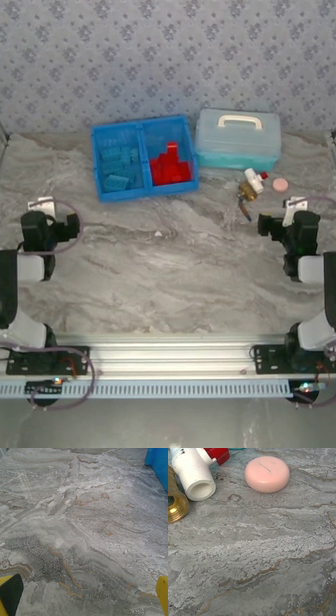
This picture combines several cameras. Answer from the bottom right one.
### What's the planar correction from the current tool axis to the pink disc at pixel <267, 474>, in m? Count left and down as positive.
(-0.022, -0.030)

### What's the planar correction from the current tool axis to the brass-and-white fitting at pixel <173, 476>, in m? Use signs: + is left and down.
(+0.072, -0.031)

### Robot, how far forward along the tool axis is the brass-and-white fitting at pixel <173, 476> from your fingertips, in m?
0.119

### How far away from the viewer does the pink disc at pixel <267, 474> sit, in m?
0.201

